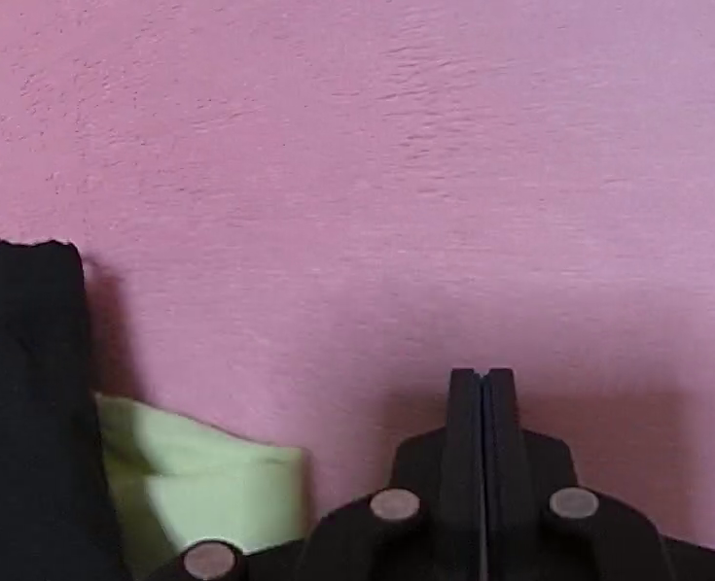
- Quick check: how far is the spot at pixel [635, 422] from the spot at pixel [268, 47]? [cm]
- 13.8 centimeters
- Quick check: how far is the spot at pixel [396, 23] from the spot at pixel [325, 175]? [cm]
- 5.7 centimeters
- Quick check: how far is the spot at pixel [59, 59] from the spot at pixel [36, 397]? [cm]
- 11.0 centimeters
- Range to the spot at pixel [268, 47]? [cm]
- 16.0 centimeters
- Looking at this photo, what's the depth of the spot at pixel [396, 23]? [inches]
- 6.4 inches
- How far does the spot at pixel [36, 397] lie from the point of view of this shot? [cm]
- 10.9 centimeters
